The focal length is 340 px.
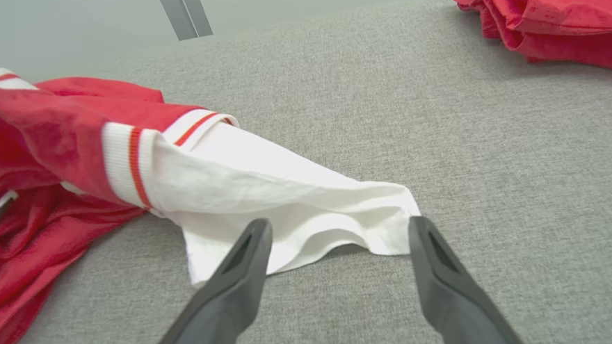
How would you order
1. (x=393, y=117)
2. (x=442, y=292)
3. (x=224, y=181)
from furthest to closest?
1. (x=393, y=117)
2. (x=224, y=181)
3. (x=442, y=292)

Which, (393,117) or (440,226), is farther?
(393,117)

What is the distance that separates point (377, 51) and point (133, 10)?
0.635 m

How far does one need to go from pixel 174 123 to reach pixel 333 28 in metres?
0.225

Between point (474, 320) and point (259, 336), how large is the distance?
0.093 meters

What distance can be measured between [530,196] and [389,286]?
0.264ft

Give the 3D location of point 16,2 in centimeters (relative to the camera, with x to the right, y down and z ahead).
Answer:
(-56.8, -33.3, 70.3)

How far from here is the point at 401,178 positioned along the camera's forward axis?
0.175 meters

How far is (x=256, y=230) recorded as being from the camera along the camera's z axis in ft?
0.326

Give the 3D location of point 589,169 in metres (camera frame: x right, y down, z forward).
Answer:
(0.137, -0.001, 0.157)

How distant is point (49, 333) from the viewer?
6.01 inches

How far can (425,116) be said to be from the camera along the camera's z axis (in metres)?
0.206

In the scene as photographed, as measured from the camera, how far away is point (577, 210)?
14.4 cm

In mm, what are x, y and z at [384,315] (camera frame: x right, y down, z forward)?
(31, 57, 130)

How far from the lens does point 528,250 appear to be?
136mm

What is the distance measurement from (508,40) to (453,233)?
0.137 m

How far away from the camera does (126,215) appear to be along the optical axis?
0.185 m

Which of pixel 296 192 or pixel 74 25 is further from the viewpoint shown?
pixel 74 25

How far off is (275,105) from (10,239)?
0.164m

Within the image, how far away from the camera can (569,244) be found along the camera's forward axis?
13.4 centimetres

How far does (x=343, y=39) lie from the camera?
0.308 meters

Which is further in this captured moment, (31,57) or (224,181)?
(31,57)

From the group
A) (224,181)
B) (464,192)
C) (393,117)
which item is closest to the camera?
(224,181)
